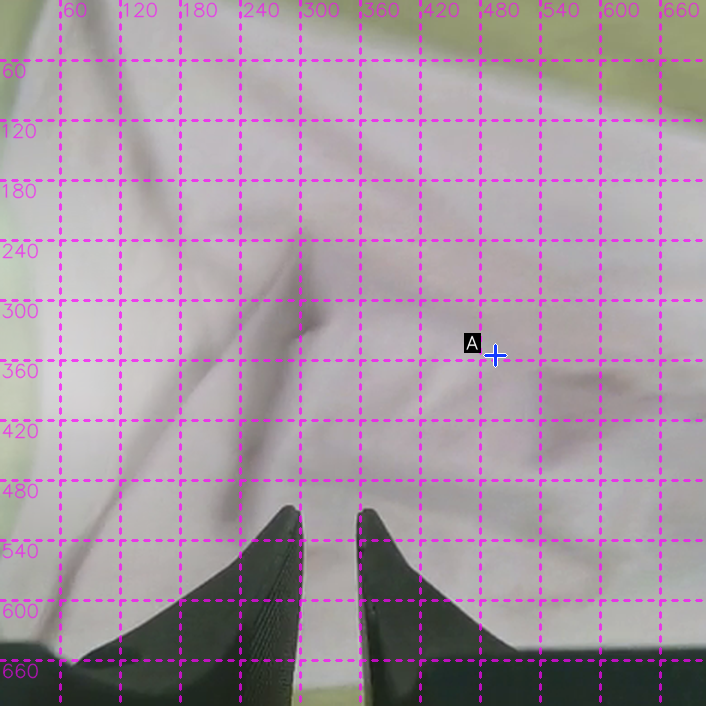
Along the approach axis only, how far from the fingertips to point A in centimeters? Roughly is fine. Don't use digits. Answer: twelve centimetres
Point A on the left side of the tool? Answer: no
